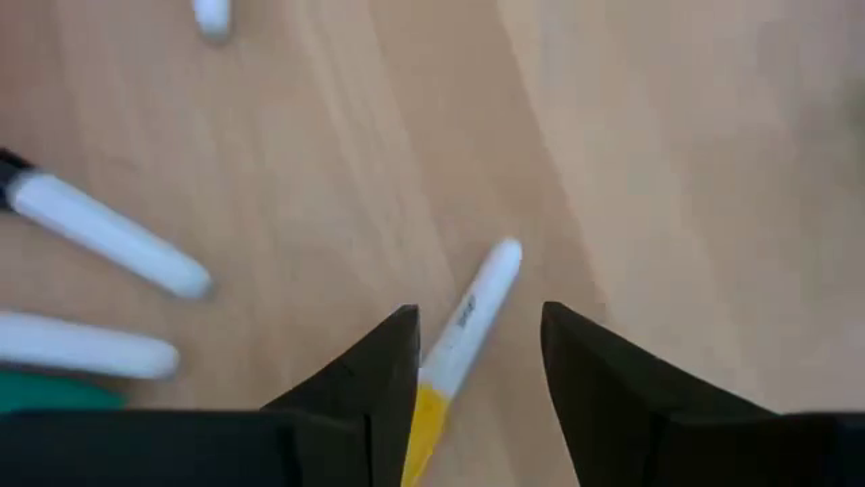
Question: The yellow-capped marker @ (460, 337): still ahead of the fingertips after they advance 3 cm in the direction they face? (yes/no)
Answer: No

